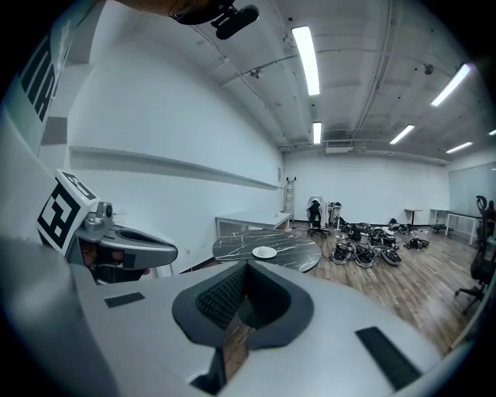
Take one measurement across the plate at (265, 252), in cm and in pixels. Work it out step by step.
True size: about 16.1 cm
Opposite edges: (252, 252), (277, 252)
Size in pixels = 277 - 252 = 25 px
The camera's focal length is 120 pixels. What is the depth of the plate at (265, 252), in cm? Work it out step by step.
Distance = focal length * true size / size in pixels = 120 * 16.1 / 25 = 77.3 cm
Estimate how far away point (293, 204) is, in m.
4.886
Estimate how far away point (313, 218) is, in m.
2.932
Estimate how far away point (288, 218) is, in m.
2.104
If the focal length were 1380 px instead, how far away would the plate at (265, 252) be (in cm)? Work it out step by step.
Distance = focal length * true size / size in pixels = 1380 * 16.1 / 25 = 888.7 cm
